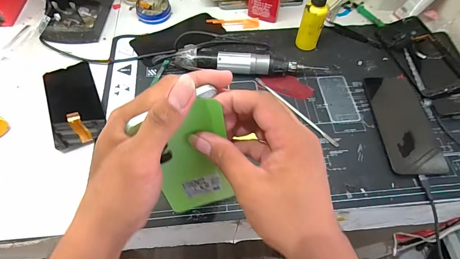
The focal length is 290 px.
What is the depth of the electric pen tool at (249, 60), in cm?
45.7
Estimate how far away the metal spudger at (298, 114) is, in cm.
43.1
